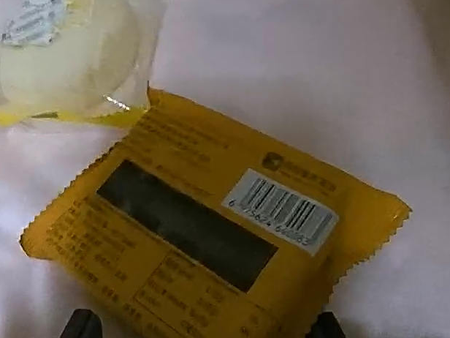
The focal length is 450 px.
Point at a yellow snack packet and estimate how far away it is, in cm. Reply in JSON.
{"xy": [215, 237], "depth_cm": 13.1}
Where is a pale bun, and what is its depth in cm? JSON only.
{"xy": [65, 58], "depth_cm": 17.3}
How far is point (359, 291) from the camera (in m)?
0.128
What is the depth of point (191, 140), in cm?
15.0
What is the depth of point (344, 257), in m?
0.123
